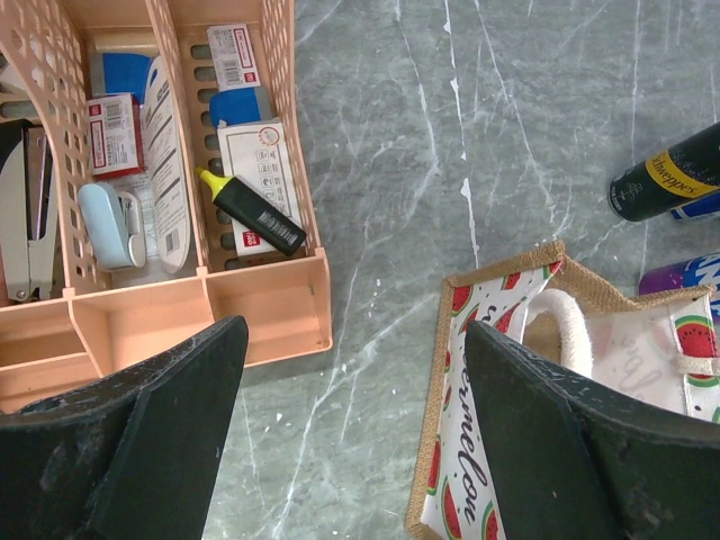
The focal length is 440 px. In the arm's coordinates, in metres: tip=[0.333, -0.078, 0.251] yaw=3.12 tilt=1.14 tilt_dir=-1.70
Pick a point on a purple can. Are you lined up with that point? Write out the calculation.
Purple can: at (701, 270)
Where the gripper would land if it went straight down: (301, 365)
Offset right in the image ≈ 0.338 m
Offset up in the image ≈ 0.083 m
Image right, in the arm's axes = (cos(yaw), sin(yaw)) = (cos(3.12), sin(3.12)) = (-1.000, 0.022)
Image up, in the arm's axes = (-sin(yaw), cos(yaw)) = (-0.022, -1.000)
Move = offset right × image right + offset up × image up = 0.338 × (-1.000, 0.022) + 0.083 × (-0.022, -1.000) = (-0.340, -0.076) m
New position = tip + move = (0.333, -0.078) + (-0.340, -0.076) = (-0.007, -0.154) m
Length of the move = √((-0.340)² + (-0.076)²) = 0.348 m
Lined up (within 0.02 m)? 0.348 ≥ 0.02, so no
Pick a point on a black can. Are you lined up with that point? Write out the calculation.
Black can: at (681, 174)
Where the gripper would land if it went straight down: (301, 365)
Offset right in the image ≈ 0.323 m
Offset up in the image ≈ 0.168 m
Image right, in the arm's axes = (cos(yaw), sin(yaw)) = (cos(3.12), sin(3.12)) = (-1.000, 0.022)
Image up, in the arm's axes = (-sin(yaw), cos(yaw)) = (-0.022, -1.000)
Move = offset right × image right + offset up × image up = 0.323 × (-1.000, 0.022) + 0.168 × (-0.022, -1.000) = (-0.327, -0.161) m
New position = tip + move = (0.333, -0.078) + (-0.327, -0.161) = (0.006, -0.239) m
Length of the move = √((-0.327)² + (-0.161)²) = 0.364 m
Lined up (within 0.02 m)? 0.364 ≥ 0.02, so no
